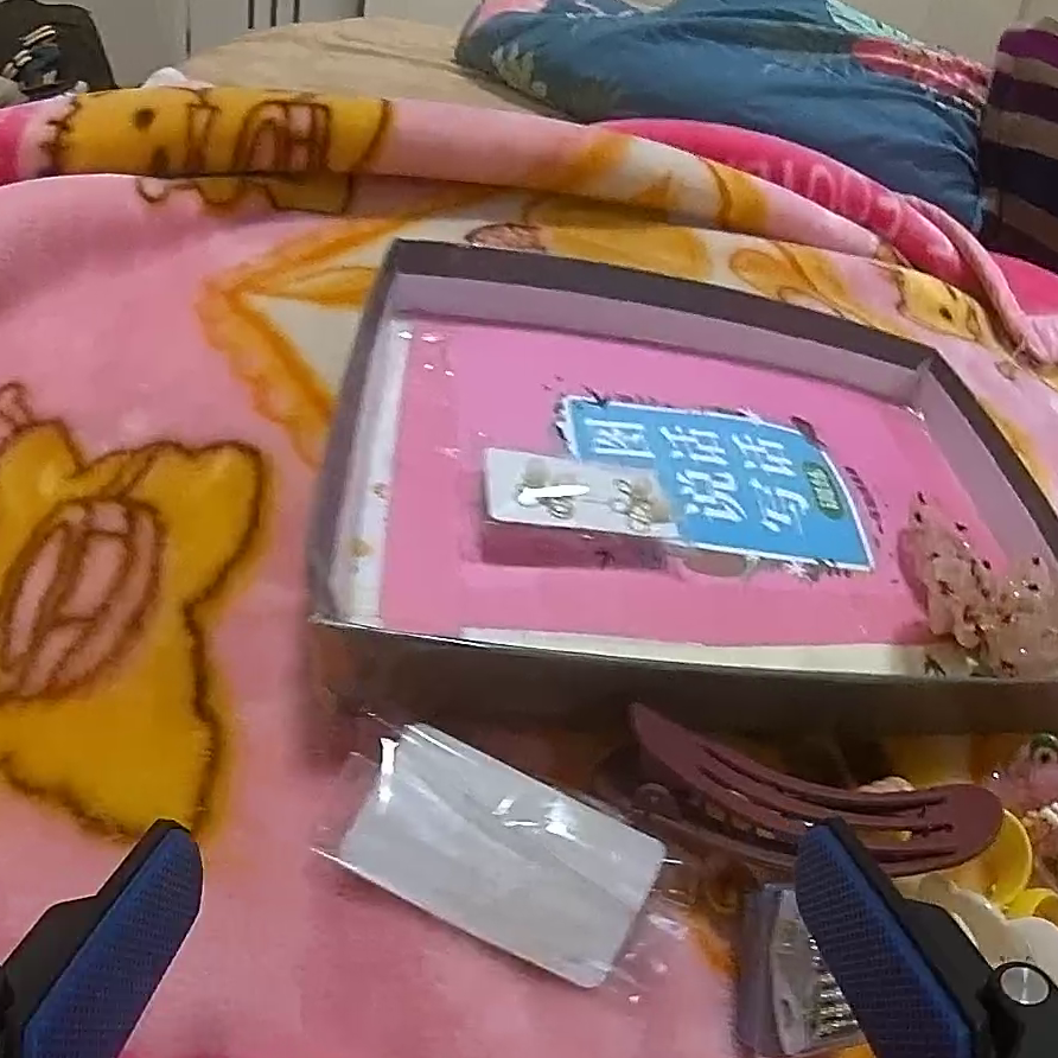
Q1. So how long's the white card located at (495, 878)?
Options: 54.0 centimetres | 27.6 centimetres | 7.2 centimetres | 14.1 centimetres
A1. 7.2 centimetres

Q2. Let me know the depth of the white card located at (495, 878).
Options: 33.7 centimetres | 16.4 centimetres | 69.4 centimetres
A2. 16.4 centimetres

